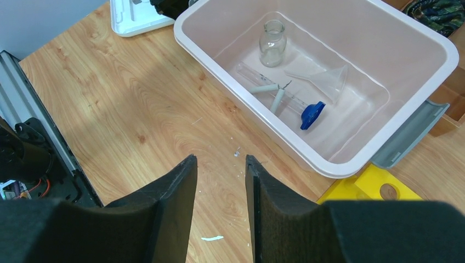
- Along the approach axis only, how far from the fingertips to the blue cap in millimetres? Return JSON.
- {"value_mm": 171}
- State the lateral offset of the blue cap with respect to the gripper tips. [millimetres] Return JSON. Count left as positive.
- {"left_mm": -130}
